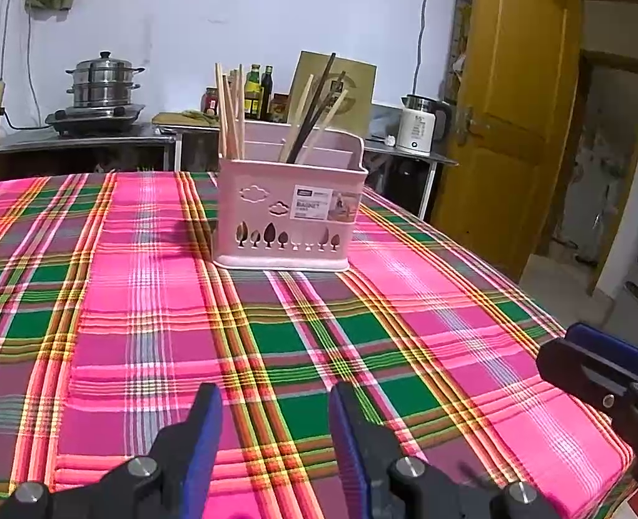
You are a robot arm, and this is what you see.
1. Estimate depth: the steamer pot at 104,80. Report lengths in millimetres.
approx. 1121 mm
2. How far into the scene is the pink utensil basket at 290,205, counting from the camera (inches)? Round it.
approx. 14 in
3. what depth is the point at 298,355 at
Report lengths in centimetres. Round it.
approx. 27 cm
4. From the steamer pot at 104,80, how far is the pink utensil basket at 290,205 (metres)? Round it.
approx. 1.21 m
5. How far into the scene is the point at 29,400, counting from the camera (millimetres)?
approx. 174 mm
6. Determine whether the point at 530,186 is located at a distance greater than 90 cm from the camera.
yes
